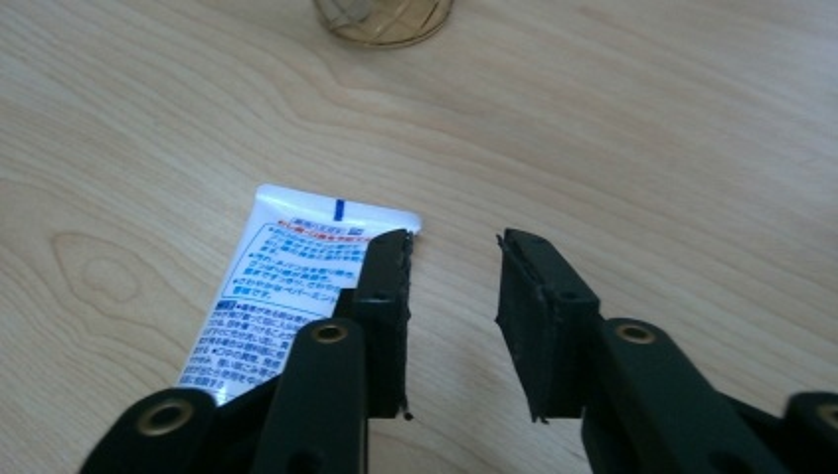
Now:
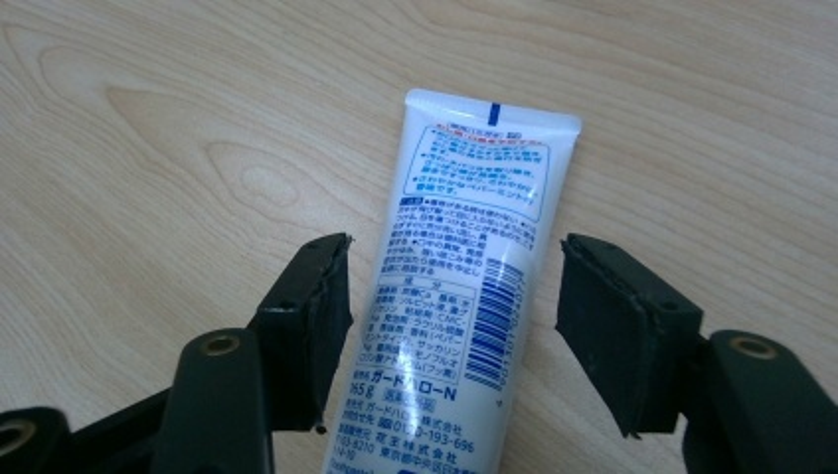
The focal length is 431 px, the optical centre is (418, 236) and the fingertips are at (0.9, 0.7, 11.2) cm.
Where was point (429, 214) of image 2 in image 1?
[237, 320]
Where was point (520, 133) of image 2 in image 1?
[363, 229]
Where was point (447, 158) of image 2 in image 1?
[275, 259]
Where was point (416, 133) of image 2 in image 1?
[252, 230]
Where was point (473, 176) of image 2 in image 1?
[294, 278]
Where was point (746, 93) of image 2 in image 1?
[583, 190]
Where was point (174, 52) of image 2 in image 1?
[40, 139]
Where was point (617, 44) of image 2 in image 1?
[470, 141]
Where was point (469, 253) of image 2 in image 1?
[265, 364]
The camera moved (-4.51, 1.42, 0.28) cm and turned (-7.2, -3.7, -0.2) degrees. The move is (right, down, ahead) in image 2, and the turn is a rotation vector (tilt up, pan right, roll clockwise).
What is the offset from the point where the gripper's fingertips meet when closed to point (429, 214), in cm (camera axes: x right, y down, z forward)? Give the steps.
Same point in image 1: (237, 320)
Lens distortion: small
Corrected for the turn = (237, 320) rotated by (7.2, 3.7, 0.2) degrees = (271, 263)
Disparity in x = 271 − 429 = -158 px
Pixels from centre = 271 − 418 = -147 px
Depth = (focal length × move right − pixels from centre × move ahead) / disparity = (431 × (-4.51) − (-147) × 0.28) / (-158) = (-1943.81 − (-41.16)) / (-158) = -1902.65 / (-158) = 12.0 cm
Right of the camera = (x − centre x) × depth / focal length = (429 − 418) × 12.0 / 431 = 0.3 cm
Down from the camera = (y − centre y) × depth / focal length = (214 − 236) × 12.0 / 431 = -0.6 cm
From the fingertips = (right, down, depth) − fingertips = (0.3, -0.6, 12.0) − (0.9, 0.7, 11.2) = (-0.6, -1.3, 0.8) cm
Between the fingers? maybe
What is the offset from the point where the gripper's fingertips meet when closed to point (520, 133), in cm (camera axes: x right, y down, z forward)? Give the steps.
Same point in image 1: (363, 229)
Lens distortion: small
Corrected for the turn = (363, 229) rotated by (7.2, 3.7, 0.2) degrees = (391, 174)
Disparity in x = 391 − 520 = -129 px
Pixels from centre = 391 − 418 = -27 px
Depth = (focal length × move right − pixels from centre × move ahead) / disparity = (431 × (-4.51) − (-27) × 0.28) / (-129) = (-1943.81 − (-7.56)) / (-129) = -1936.25 / (-129) = 15.0 cm
Right of the camera = (x − centre x) × depth / focal length = (520 − 418) × 15.0 / 431 = 3.5 cm
Down from the camera = (y − centre y) × depth / focal length = (133 − 236) × 15.0 / 431 = -3.6 cm
From the fingertips = (right, down, depth) − fingertips = (3.5, -3.6, 15.0) − (0.9, 0.7, 11.2) = (2.6, -4.3, 3.8) cm
Between the fingers? no
